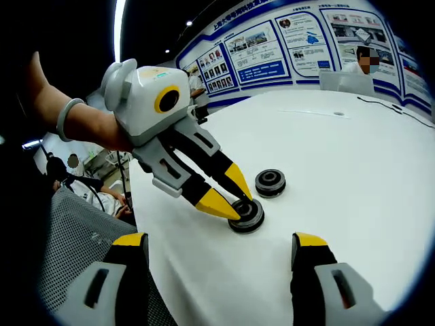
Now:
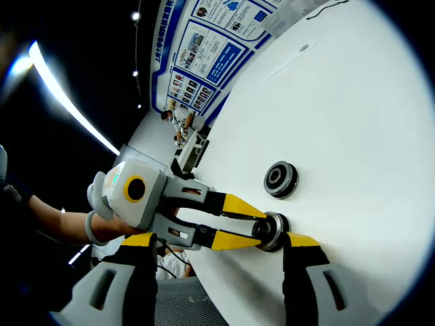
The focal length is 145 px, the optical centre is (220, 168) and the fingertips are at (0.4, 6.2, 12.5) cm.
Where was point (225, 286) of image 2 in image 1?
[167, 246]
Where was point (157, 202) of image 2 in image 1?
[164, 128]
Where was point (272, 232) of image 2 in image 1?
[251, 215]
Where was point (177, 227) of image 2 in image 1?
[171, 163]
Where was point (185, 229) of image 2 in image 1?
[180, 169]
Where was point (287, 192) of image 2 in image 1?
[271, 194]
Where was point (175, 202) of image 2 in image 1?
[179, 140]
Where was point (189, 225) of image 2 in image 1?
[186, 169]
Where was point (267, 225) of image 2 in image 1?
[249, 207]
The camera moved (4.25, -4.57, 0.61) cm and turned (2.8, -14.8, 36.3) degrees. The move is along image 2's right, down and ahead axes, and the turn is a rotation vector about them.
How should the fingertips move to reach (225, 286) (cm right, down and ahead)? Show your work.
Match in image 1: (167, 246)
Lens distortion: significant, but it mostly cancels in the depth
With the camera's turn undone = (167, 246) rotated by (-2.8, 14.8, -36.3) degrees = (262, 259)
Shift in x = 262 − 225 = 37 px
Pixels from centre = 262 − 220 = 42 px
Depth = (focal length × move right − pixels from centre × move ahead) ÷ shift = (145 × 4.25 − 42 × 0.61) ÷ 37 = (616.25 − 25.62) ÷ 37 = 590.63 ÷ 37 = 16.0 cm
Right of the camera ≈ 0.9 cm
Down from the camera ≈ 17.4 cm
Offset = (right, down, depth) − fingertips = (0.9, 17.4, 16.0) − (0.4, 6.2, 12.5) = (0.5, 11.2, 3.5) cm
Between the fingers? no
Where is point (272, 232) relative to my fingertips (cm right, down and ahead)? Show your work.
Match in image 1: (251, 215)
Lens distortion: significant, but it mostly cancels in the depth
With the camera's turn undone = (251, 215) rotated by (-2.8, 14.8, -36.3) degrees = (320, 185)
Shift in x = 320 − 272 = 48 px
Pixels from centre = 320 − 220 = 100 px
Depth = (focal length × move right − pixels from centre × move ahead) ÷ shift = (145 × 4.25 − 100 × 0.61) ÷ 48 = (616.25 − 61) ÷ 48 = 555.25 ÷ 48 = 11.6 cm
Right of the camera ≈ 4.8 cm
Down from the camera ≈ 5.8 cm
Offset = (right, down, depth) − fingertips = (4.8, 5.8, 11.6) − (0.4, 6.2, 12.5) = (4.4, -0.4, -0.9) cm
Between the fingers? maybe
